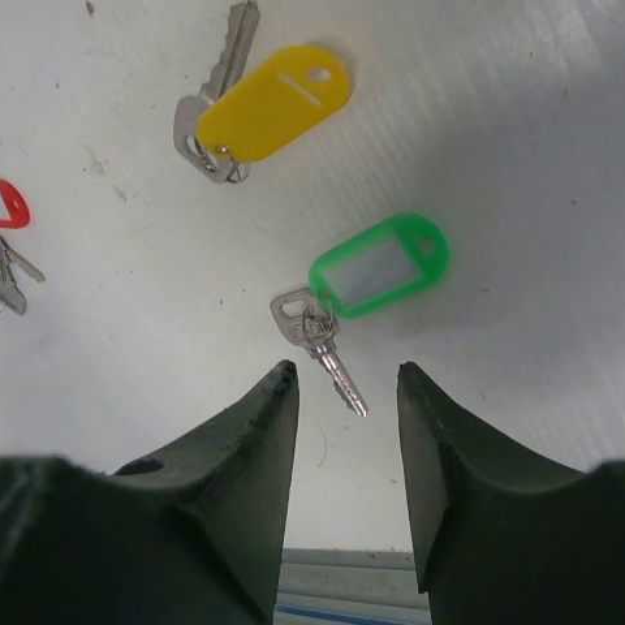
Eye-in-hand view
Moving straight from the camera at a steady speed, which of the yellow tag @ 301,85 or the key @ 309,328 would be reached sooner? the yellow tag
Were the two exactly the same model, which would appear bigger in this gripper's view, the key @ 309,328 or the yellow tag @ 301,85? the yellow tag
